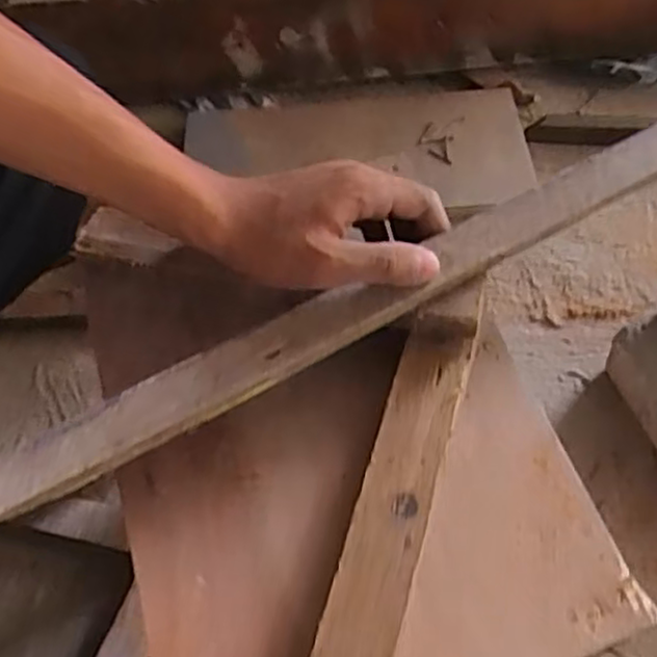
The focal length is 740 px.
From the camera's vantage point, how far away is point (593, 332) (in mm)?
691

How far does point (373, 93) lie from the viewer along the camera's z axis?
89.4cm

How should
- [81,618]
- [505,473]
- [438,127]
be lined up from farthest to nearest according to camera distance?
[438,127] → [81,618] → [505,473]

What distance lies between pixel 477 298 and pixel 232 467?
15.6 centimetres

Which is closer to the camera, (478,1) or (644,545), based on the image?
(644,545)

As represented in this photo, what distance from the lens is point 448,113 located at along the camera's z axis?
0.820 metres

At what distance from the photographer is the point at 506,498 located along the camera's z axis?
37.1 centimetres

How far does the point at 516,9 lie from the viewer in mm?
887

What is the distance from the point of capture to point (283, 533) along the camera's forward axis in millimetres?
371

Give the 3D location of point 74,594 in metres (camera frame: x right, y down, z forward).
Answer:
(-0.191, 0.200, 0.577)

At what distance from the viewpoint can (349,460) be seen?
15.35 inches

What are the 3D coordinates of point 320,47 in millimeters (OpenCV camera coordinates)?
(-9, -335, 873)

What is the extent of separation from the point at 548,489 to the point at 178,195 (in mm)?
236

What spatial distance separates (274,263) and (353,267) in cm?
4.1

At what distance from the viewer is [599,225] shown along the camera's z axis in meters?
0.748

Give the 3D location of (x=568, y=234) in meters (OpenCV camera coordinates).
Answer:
(0.248, -0.097, 0.749)

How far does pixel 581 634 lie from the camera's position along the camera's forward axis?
34.3 centimetres

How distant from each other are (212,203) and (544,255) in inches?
18.15

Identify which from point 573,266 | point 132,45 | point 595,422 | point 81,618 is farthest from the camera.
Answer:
point 132,45

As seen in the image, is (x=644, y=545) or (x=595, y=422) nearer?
(x=644, y=545)

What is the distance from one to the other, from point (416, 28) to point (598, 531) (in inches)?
26.43

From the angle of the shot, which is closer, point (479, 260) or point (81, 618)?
point (479, 260)

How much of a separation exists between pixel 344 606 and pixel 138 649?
0.905ft
